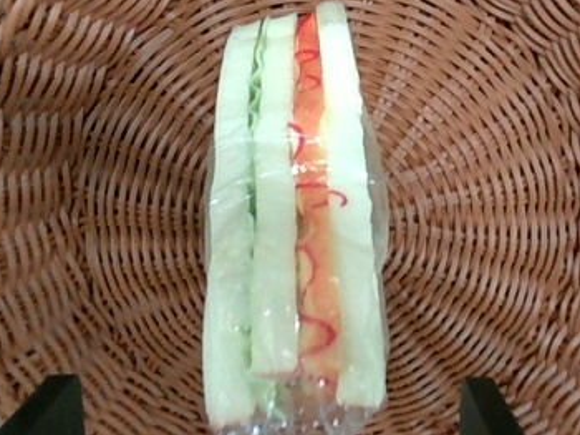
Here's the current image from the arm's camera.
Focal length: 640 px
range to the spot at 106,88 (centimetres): 26.9
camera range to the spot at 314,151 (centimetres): 20.2
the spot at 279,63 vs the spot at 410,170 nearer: spot at 279,63
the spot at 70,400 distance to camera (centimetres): 14.7
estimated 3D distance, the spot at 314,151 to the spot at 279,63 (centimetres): 4.3
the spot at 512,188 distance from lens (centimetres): 26.5
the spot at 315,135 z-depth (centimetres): 20.5
